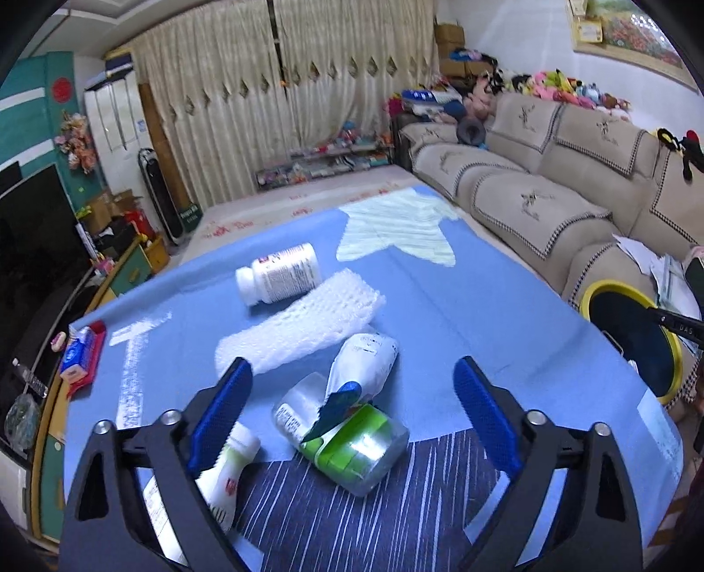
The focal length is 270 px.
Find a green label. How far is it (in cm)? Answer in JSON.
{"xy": [357, 449], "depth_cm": 12.0}
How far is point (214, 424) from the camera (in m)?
0.069
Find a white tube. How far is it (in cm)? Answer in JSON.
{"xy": [229, 471], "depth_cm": 12.5}
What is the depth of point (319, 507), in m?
0.129
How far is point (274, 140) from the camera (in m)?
2.302
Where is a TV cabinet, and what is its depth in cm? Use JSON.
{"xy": [132, 273], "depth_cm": 142.0}
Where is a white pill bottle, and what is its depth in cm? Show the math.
Location: (280, 275)
Edge pixels: (238, 289), (318, 264)
Span in pixels = sqrt((318 - 238)^2 + (289 - 264)^2) = 84 px
Physical span ≈ 8.3 cm
Depth = focal length * physical span / span in pixels = 270 * 8.3 / 84 = 26.7 cm
